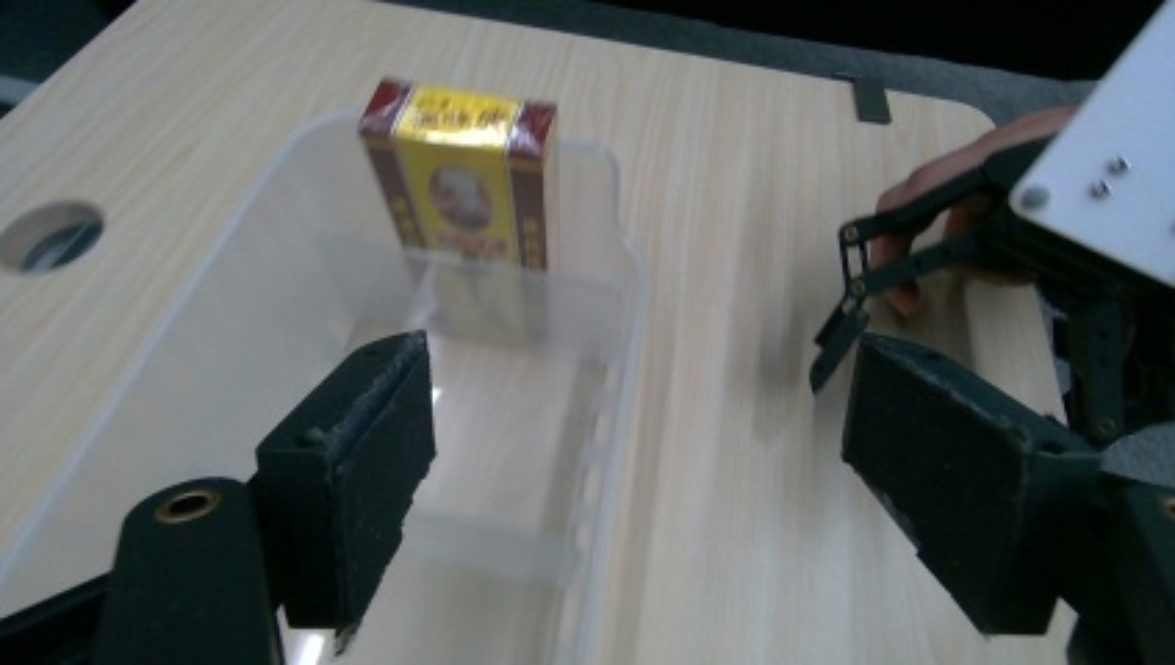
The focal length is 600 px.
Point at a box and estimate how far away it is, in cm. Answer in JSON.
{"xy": [458, 145], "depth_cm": 18.6}
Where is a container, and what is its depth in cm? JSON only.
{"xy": [311, 284], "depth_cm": 25.3}
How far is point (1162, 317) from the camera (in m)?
0.206
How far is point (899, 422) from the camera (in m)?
0.085
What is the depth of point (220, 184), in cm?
33.8
